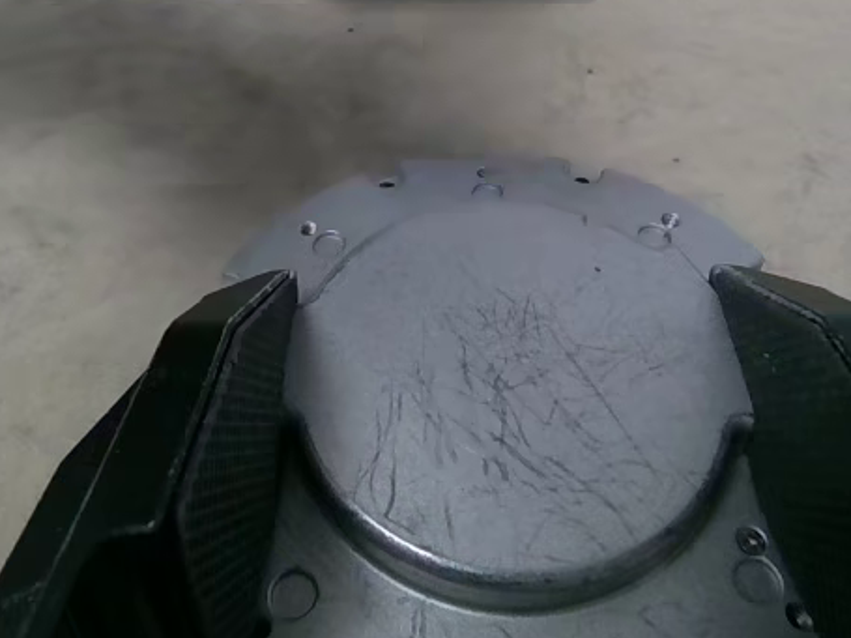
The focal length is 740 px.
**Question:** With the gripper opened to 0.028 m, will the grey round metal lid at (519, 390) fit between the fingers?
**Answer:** No

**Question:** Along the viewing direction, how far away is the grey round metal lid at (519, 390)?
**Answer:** 94 mm

